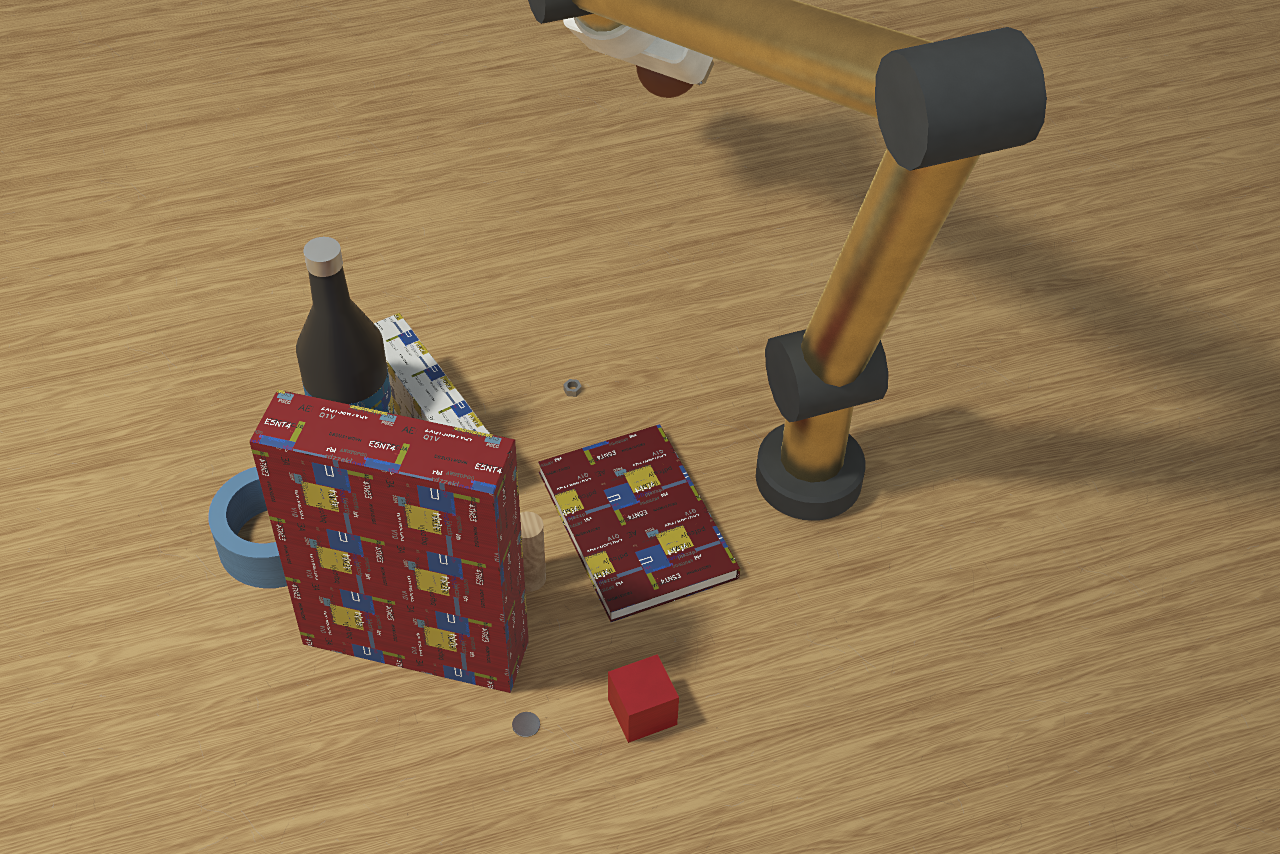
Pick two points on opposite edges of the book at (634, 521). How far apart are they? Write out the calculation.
Physical size: about 13.0 cm
Endpoints: (576, 549), (696, 492)
Apparent size = sqrt((696 - 576)^2 + (549 - 492)^2) = 133 px
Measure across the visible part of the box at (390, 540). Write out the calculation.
Physical size: about 20.7 cm
Endpoints: (269, 515), (523, 568)
Apparent size = sqrt((523 - 269)^2 + (568 - 515)^2) = 259 px
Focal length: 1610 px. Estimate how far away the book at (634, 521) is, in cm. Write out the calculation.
Distance = focal length * physical size / apparent size = 1610 * 13.0 / 133 = 157.4 cm
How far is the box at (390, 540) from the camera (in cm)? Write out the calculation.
Distance = focal length * physical size / apparent size = 1610 * 20.7 / 259 = 128.7 cm
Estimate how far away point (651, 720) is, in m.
1.354
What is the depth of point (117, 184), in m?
1.814
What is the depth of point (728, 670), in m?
1.415
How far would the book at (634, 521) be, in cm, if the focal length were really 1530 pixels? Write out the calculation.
Distance = focal length * physical size / apparent size = 1530 * 13.0 / 133 = 149.5 cm
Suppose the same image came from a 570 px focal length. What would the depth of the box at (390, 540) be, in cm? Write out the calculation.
Distance = focal length * physical size / apparent size = 570 * 20.7 / 259 = 45.6 cm
